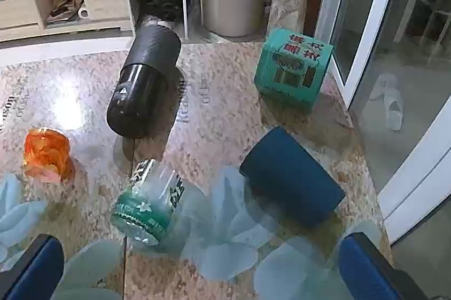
The black tumbler located at (154, 52) sits 46.2 centimeters from the camera.
The breadth of the black tumbler located at (154, 52) is about 6.8 centimeters.
Relative to the camera, the teal box sits at a depth of 41.7 centimeters.
